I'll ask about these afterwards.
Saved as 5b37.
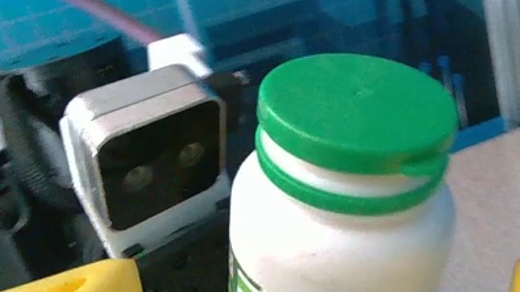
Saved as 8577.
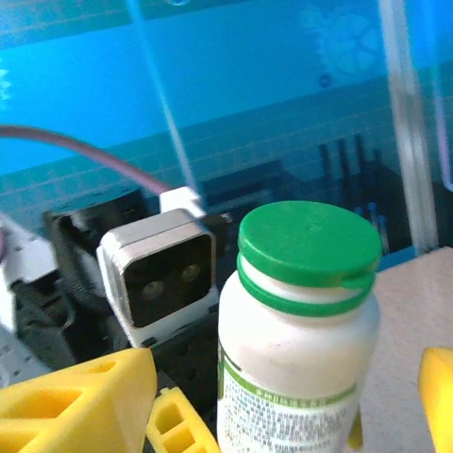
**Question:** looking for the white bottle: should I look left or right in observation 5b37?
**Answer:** right

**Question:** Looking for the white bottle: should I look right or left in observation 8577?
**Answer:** right

